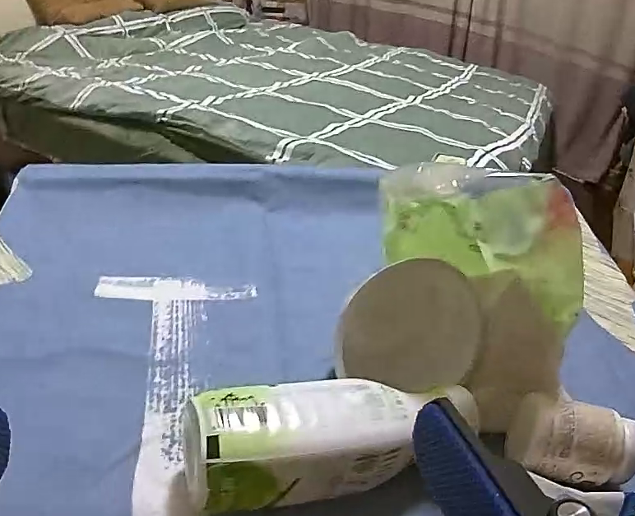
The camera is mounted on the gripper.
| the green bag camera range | 26cm |
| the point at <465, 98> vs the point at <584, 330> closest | the point at <584, 330> |
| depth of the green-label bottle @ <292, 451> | 21cm |
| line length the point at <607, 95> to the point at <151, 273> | 305cm |
